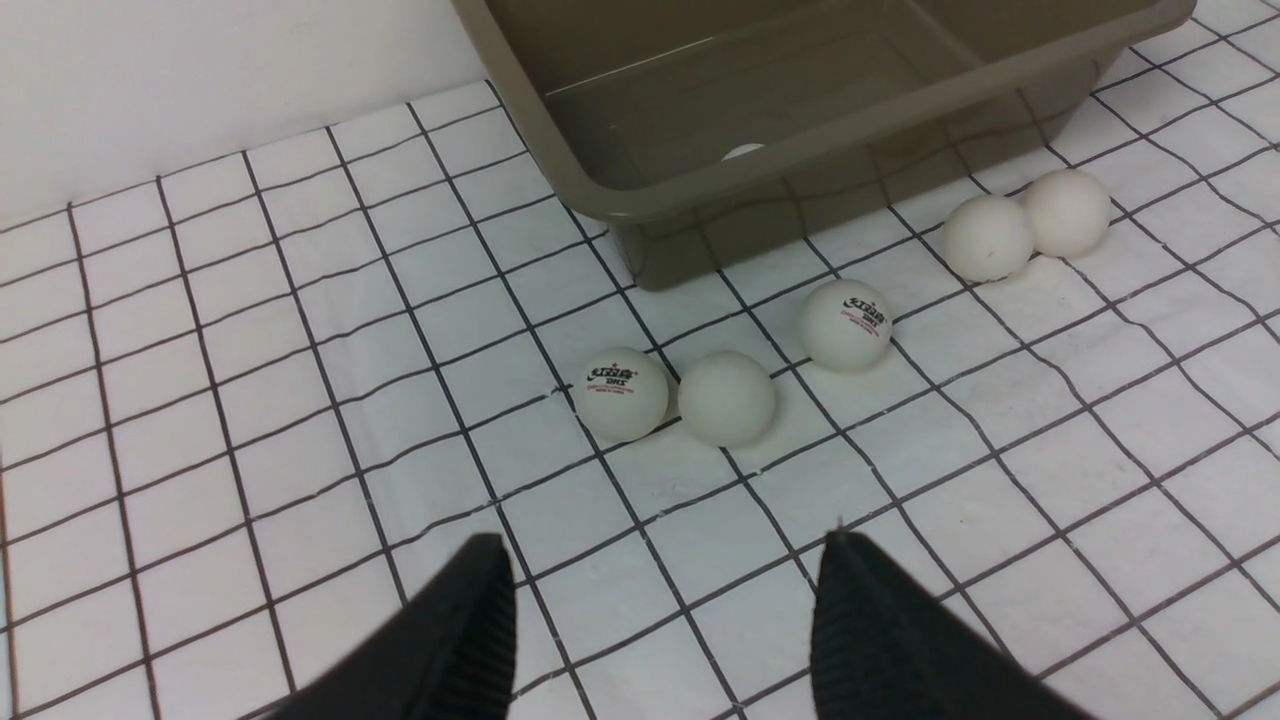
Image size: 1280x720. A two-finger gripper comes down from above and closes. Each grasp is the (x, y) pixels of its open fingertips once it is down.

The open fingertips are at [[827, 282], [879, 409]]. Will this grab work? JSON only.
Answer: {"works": true}

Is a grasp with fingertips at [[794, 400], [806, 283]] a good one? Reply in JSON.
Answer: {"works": false, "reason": "slips"}

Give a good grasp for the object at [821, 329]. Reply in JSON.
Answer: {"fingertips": [[760, 320], [927, 349]]}

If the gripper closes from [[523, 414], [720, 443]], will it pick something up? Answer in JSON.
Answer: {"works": false, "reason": "blocked"}

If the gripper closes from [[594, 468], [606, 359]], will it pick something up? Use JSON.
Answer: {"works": true}

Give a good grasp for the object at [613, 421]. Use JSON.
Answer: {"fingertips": [[550, 381], [686, 472]]}

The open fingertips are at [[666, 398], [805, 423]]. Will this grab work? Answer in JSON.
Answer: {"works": false, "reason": "blocked"}

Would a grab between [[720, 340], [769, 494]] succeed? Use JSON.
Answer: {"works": true}

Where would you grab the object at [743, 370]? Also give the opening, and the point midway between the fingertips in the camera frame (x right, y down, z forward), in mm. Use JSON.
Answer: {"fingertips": [[691, 344], [766, 496]], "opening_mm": 81, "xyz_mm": [35, 18, 379]}

